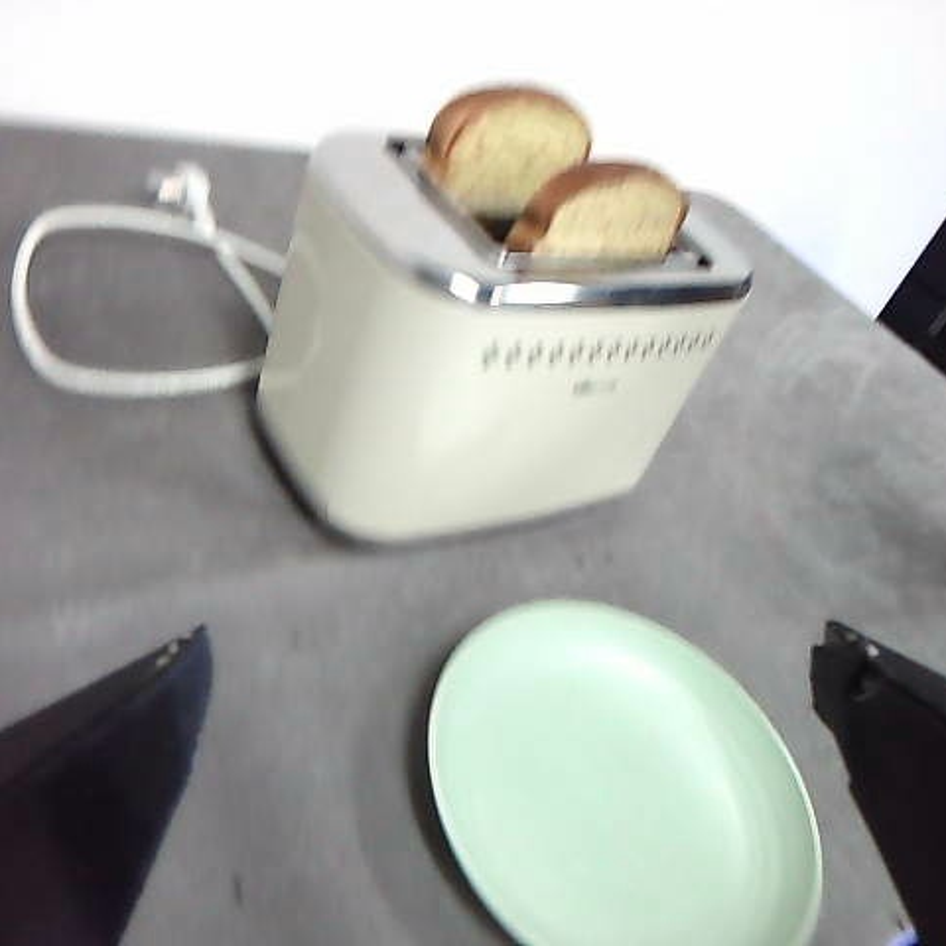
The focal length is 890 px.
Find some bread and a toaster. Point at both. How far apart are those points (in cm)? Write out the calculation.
Bread: at (499, 142), depth ~ 46.7 cm
Toaster: at (456, 383), depth ~ 42.6 cm
Difference in the image plane ~ 13.1 cm
Depth difference = 46.7 - 42.6 = 4.1 cm
Straight-line distance = sqrt(difference in the image plane**2 + depth difference**2) = sqrt(13.1**2 + 4.1**2) = 13.7 cm
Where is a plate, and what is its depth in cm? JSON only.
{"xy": [623, 803], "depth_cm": 43.2}
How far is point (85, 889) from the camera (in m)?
0.098
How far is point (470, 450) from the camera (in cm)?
46.6
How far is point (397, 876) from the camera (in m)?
0.377
